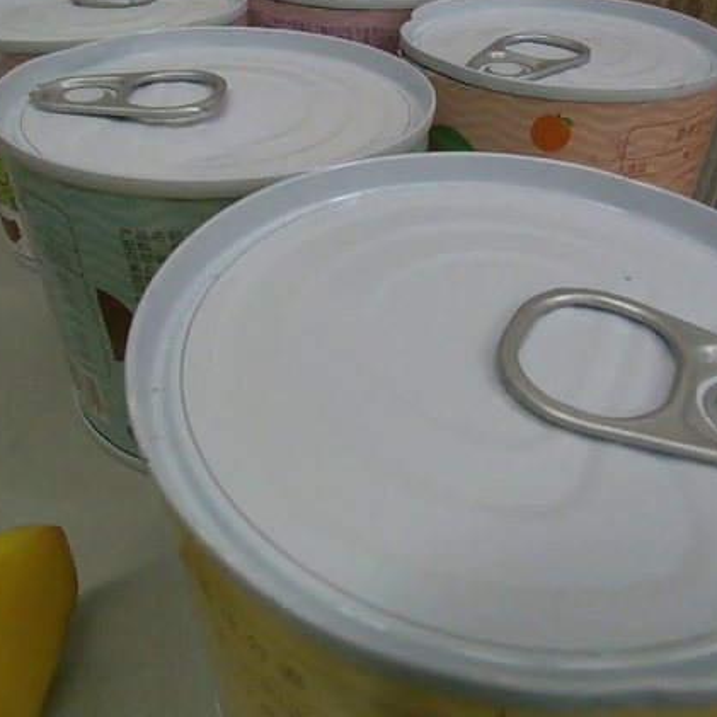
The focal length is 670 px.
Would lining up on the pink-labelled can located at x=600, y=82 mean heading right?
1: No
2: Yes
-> 2
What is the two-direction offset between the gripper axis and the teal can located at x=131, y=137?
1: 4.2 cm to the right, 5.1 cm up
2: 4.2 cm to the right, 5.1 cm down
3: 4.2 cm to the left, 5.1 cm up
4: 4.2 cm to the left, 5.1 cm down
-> 3
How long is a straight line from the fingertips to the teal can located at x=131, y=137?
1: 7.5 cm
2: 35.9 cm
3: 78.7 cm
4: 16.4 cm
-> 1
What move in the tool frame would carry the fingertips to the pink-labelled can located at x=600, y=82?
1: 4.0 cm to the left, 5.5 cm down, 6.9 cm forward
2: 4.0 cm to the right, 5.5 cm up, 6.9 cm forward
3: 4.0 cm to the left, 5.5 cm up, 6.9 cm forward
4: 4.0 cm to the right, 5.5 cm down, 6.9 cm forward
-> 2
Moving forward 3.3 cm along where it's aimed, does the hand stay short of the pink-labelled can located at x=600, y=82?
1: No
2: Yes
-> 2
